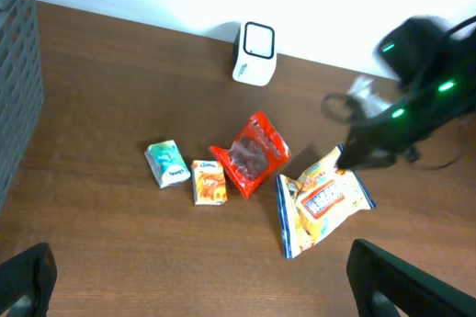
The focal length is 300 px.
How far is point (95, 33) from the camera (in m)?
0.645
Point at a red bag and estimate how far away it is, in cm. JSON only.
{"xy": [259, 152], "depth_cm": 56.7}
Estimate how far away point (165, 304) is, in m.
0.418
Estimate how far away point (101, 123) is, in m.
0.536
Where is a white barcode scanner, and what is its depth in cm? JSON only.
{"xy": [255, 51], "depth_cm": 65.3}
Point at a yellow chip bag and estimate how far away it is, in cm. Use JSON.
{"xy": [326, 196], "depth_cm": 53.4}
